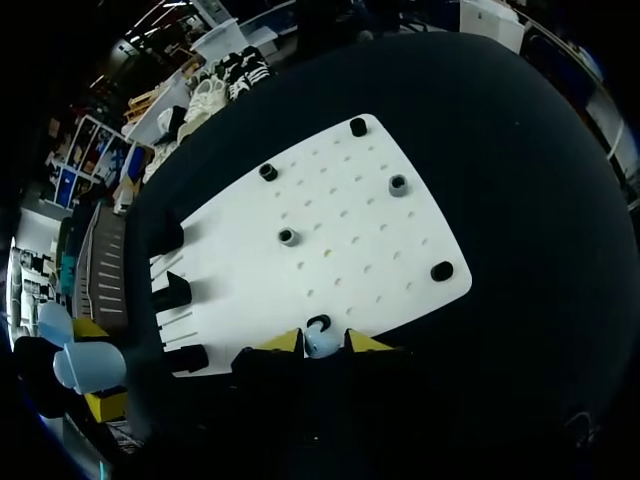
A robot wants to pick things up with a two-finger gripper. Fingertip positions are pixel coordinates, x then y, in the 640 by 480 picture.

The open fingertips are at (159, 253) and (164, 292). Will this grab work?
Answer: No

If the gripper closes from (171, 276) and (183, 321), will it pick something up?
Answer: Yes

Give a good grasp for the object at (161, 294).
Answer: [[164, 318], [194, 257]]

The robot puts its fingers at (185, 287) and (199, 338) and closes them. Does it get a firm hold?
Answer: No

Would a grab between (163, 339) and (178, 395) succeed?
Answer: No

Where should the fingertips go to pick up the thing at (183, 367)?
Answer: [[186, 335], [199, 379]]

